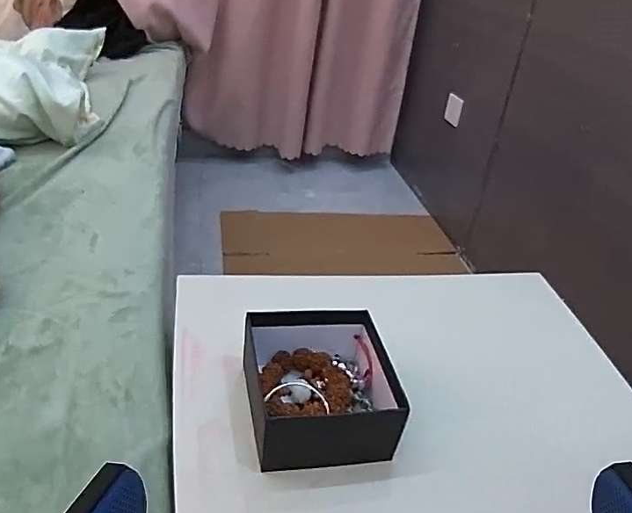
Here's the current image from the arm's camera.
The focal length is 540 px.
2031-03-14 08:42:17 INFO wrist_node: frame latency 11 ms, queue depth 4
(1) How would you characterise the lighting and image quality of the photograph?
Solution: The scene is evenly lit and mostly clear, although fine details are somewhat soft.
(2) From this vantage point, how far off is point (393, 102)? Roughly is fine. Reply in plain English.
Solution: Its depth is about 191cm.
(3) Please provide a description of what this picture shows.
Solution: An open black box containing brown beaded items and other jewellery rests on a white table, beside a bed with a green cover, with pink curtains, a dark wall and a flat piece of cardboard on the floor behind.
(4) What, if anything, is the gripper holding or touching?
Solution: Nothing visible
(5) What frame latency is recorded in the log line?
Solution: The recorded frame latency is 11 ms.
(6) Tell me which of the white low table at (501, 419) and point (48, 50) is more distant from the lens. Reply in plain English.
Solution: My answer is point (48, 50).
